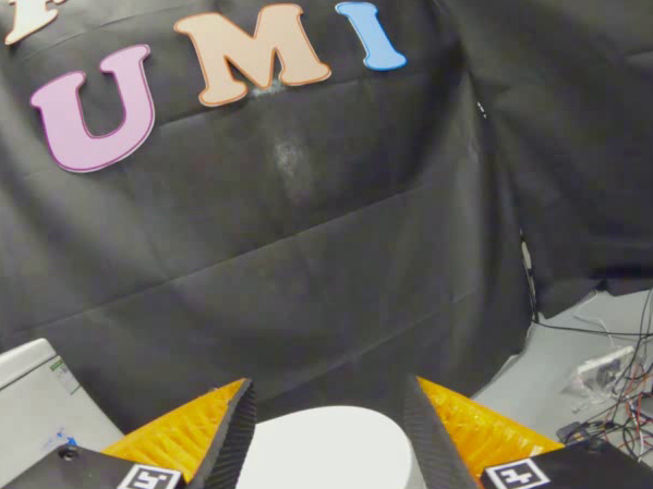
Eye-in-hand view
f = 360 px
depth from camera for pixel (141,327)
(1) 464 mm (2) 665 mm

(2) 665 mm

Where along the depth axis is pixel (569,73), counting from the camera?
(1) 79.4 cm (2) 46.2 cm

(1) 79.4 cm

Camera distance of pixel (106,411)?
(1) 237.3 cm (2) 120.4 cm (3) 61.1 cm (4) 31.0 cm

(3) 61.1 cm

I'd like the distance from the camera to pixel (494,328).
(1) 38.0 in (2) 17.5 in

(1) 38.0 in

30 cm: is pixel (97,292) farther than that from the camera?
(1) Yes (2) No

(1) Yes

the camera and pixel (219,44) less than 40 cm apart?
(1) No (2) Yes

(1) No

